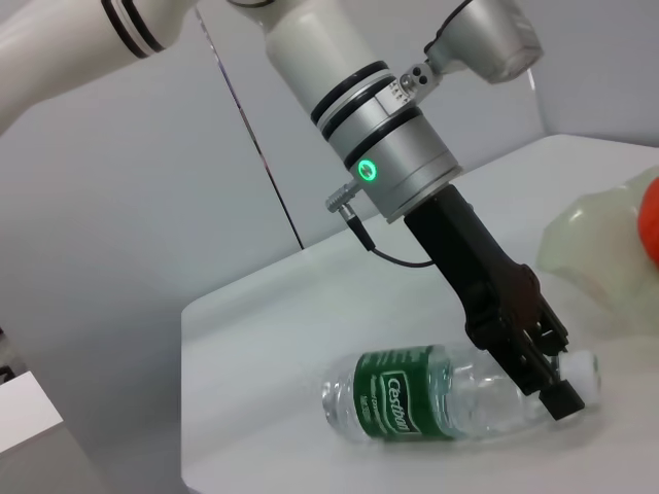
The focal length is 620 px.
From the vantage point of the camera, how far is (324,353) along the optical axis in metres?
0.571

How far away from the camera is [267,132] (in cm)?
82.5

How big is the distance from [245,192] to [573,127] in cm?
45.2

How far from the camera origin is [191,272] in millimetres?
851

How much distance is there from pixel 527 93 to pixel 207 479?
682 mm

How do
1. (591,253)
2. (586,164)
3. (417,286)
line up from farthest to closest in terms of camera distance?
(586,164)
(417,286)
(591,253)

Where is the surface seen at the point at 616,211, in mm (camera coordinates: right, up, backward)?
(229, 30, -514)

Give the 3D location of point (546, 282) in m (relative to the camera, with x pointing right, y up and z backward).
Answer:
(0.180, -0.029, -0.539)

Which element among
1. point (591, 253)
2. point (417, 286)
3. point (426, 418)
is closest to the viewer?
point (426, 418)

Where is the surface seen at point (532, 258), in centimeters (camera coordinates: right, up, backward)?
(18.4, -1.0, -58.7)

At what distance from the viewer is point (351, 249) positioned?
0.788m

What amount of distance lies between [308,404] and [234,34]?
19.43 inches

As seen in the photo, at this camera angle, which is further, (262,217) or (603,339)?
(262,217)

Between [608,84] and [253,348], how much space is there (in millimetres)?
522

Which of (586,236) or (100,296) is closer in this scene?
(586,236)

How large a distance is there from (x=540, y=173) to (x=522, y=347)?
0.477 m

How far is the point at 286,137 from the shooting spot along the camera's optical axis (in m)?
0.833

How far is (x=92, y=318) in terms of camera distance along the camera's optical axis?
83.6cm

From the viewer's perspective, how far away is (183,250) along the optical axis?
0.841 meters

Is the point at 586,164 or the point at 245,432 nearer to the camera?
the point at 245,432

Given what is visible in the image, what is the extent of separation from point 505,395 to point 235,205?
1.739 ft

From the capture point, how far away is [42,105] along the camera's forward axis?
0.755 metres

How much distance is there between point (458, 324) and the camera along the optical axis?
528mm
